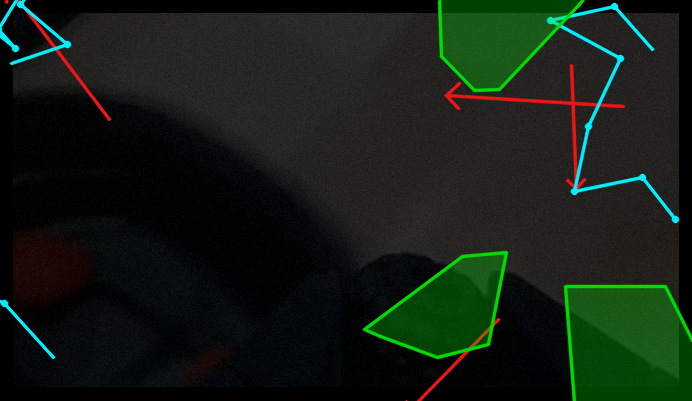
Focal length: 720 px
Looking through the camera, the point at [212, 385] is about 7.1 cm away.
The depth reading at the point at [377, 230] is 26.7 cm.
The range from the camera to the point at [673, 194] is 30.4 cm.
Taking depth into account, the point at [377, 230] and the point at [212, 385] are 19.7 cm apart.
